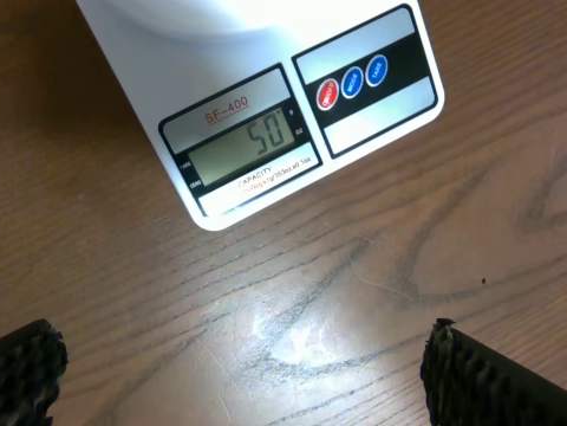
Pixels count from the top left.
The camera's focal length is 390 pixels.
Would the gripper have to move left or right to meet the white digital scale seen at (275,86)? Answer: Right.
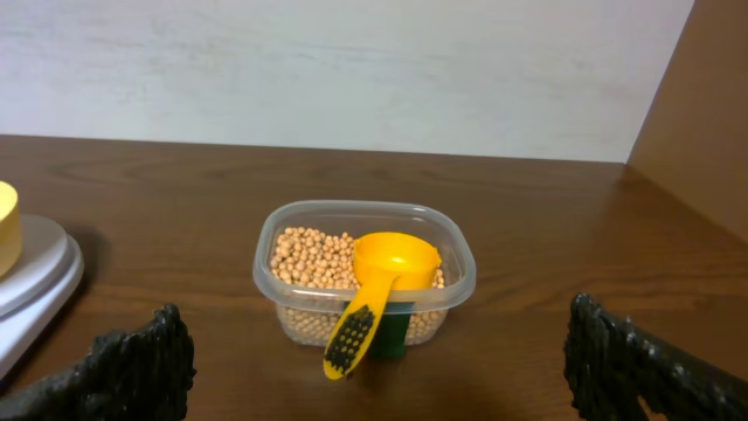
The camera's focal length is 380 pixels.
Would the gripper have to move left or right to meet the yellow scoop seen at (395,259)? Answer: Right.
